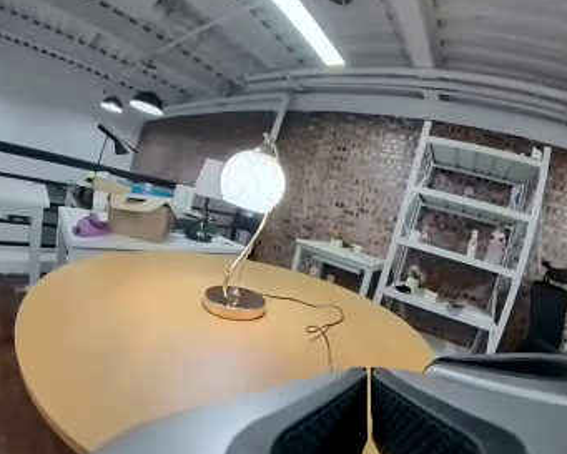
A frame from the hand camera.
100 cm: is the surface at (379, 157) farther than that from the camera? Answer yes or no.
yes
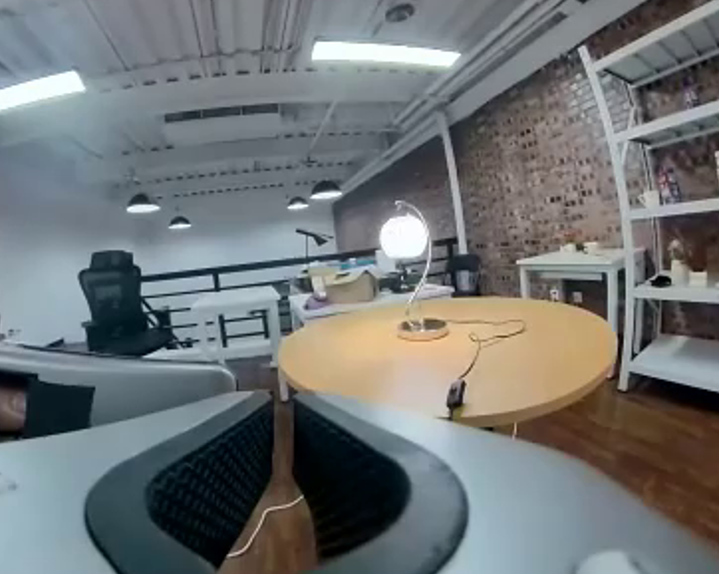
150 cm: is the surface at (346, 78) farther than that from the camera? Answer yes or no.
yes
